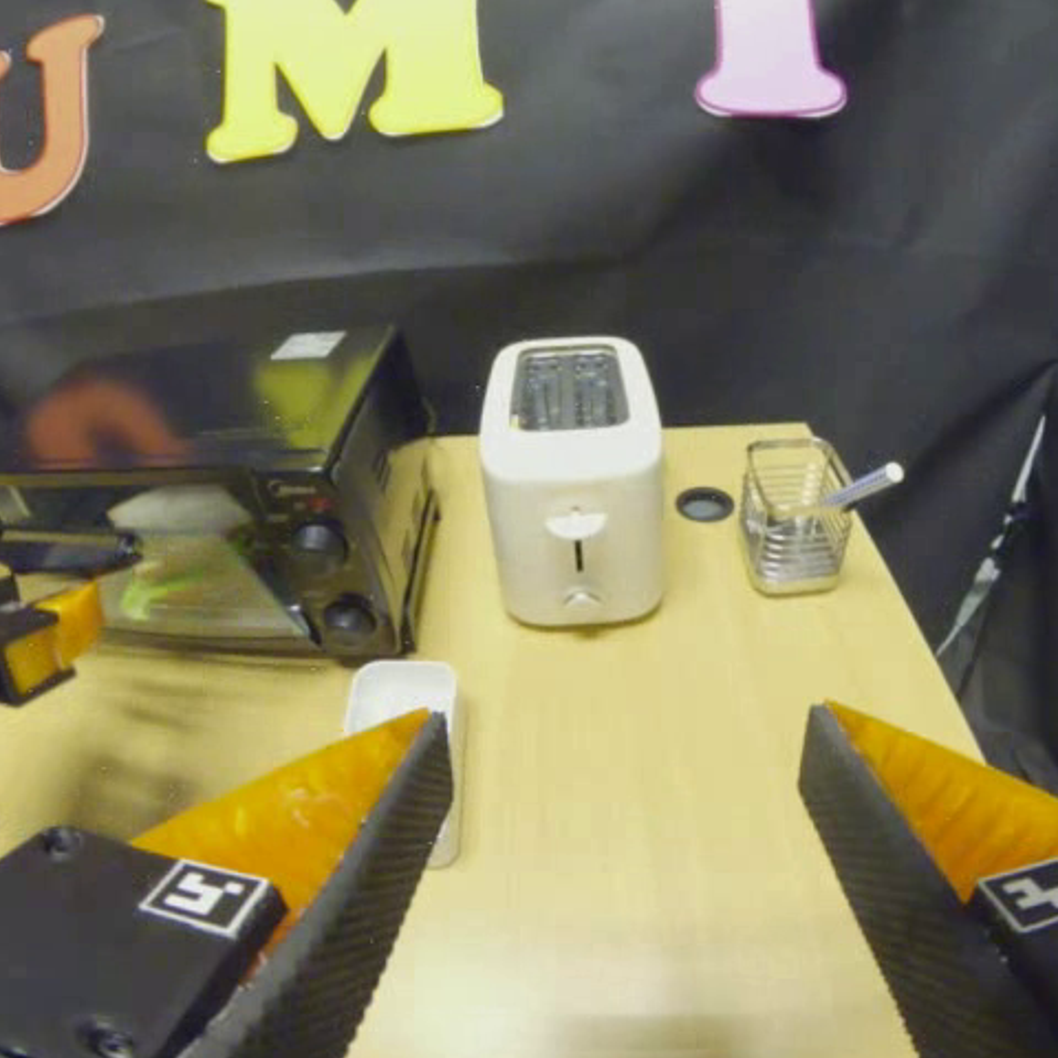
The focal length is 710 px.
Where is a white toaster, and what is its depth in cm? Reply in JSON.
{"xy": [565, 439], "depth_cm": 45.3}
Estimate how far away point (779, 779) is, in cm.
37.3
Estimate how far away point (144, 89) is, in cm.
62.2
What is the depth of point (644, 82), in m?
0.67
